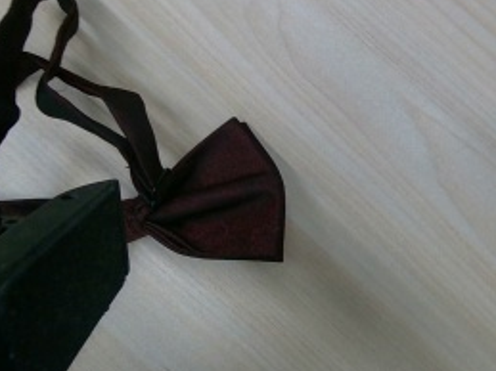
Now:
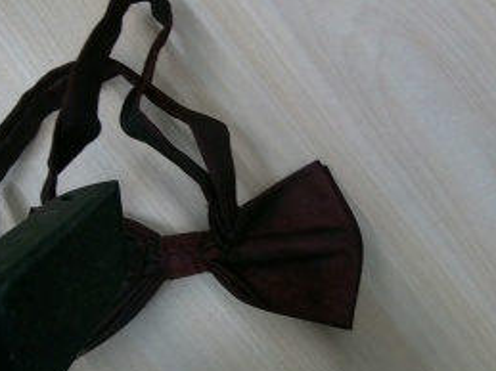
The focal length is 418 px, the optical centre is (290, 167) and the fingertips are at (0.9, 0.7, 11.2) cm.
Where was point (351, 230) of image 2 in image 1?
[271, 173]
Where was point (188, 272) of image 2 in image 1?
[129, 237]
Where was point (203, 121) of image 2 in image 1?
[115, 93]
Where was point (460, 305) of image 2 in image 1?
[388, 229]
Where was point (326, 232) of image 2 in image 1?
[248, 178]
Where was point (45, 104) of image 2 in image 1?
out of view
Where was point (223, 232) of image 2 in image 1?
[147, 190]
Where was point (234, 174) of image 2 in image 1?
[155, 138]
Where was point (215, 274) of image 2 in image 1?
[152, 233]
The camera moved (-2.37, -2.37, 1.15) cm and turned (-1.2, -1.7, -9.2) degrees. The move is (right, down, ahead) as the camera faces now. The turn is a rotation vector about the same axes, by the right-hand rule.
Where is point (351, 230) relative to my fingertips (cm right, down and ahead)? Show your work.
Match in image 1: (271, 173)
Lens distortion: small
Without the rotation = (271, 173) rotated by (1.2, 1.7, 9.2) degrees = (283, 162)
Shift in x = 283 - 351 = -68 px
Pixels from centre = 283 - 290 = -7 px
Depth = (focal length × move right - pixels from centre × move ahead) / shift = (418 × (-2.37) - (-7) × 1.15) / (-68) = (-990.66 - (-8.05)) / (-68) = -982.61 / (-68) = 14.5 cm
Right of the camera = (x - centre x) × depth / focal length = (351 - 290) × 14.5 / 418 = 2.1 cm
Down from the camera = (y - centre y) × depth / focal length = (230 - 167) × 14.5 / 418 = 2.2 cm
From the fingertips = (right, down, depth) - fingertips = (2.1, 2.2, 14.5) - (0.9, 0.7, 11.2) = (1.2, 1.5, 3.3) cm
Between the fingers? no
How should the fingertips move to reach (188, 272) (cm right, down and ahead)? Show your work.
Match in image 1: (129, 237)
Lens distortion: small
Without the rotation = (129, 237) rotated by (1.2, 1.7, 9.2) degrees = (135, 202)
Shift in y = 202 - 272 = -70 px
Pixels from centre = 202 - 167 = 35 px
Depth = (focal length × move down - pixels from centre × move ahead) / shift = (418 × (-2.37) - 35 × 1.15) / (-70) = (-990.66 - 40.25) / (-70) = -1030.91 / (-70) = 14.7 cm
Right of the camera = (x - centre x) × depth / focal length = (188 - 290) × 14.7 / 418 = -3.6 cm
Down from the camera = (y - centre y) × depth / focal length = (272 - 167) × 14.7 / 418 = 3.7 cm
From the fingertips = (right, down, depth) - fingertips = (-3.6, 3.7, 14.7) - (0.9, 0.7, 11.2) = (-4.5, 3.0, 3.5) cm
Between the fingers? no
